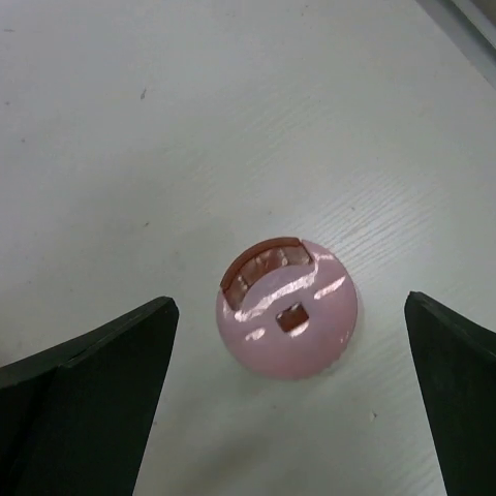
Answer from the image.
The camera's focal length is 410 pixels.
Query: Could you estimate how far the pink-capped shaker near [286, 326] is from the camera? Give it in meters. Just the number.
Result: 0.128
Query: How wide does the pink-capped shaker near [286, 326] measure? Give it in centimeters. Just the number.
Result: 4.6
